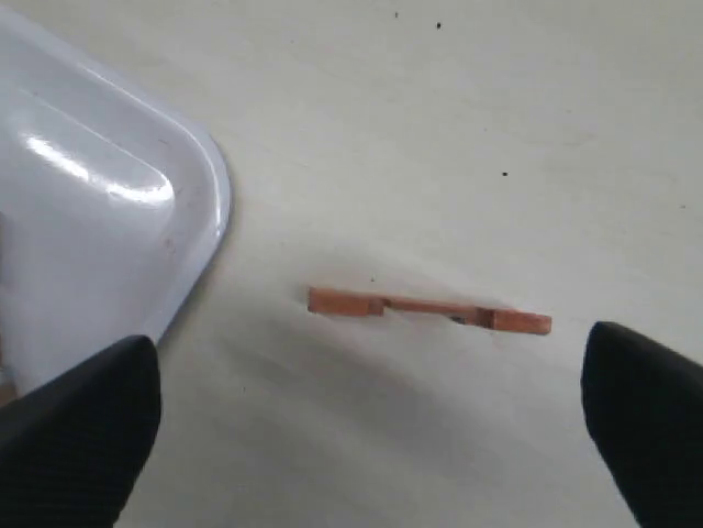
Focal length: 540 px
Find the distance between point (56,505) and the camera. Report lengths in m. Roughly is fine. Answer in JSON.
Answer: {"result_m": 0.08}
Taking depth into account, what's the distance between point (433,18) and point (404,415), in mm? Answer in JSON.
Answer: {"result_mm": 142}
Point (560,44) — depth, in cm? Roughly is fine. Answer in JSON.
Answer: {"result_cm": 20}
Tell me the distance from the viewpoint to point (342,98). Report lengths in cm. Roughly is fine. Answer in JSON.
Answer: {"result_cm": 19}
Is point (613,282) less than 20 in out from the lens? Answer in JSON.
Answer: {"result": true}
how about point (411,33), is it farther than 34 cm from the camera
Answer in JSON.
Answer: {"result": false}
